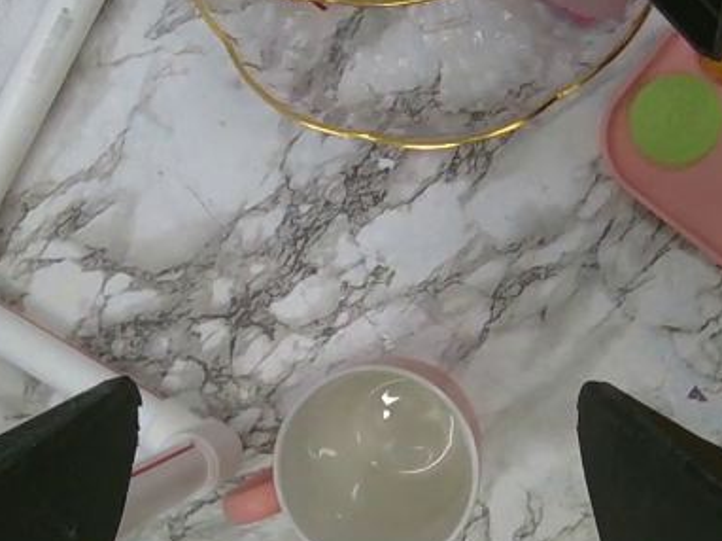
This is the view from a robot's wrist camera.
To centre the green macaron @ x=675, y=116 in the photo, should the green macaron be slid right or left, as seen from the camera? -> Left
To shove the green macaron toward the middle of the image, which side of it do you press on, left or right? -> Right
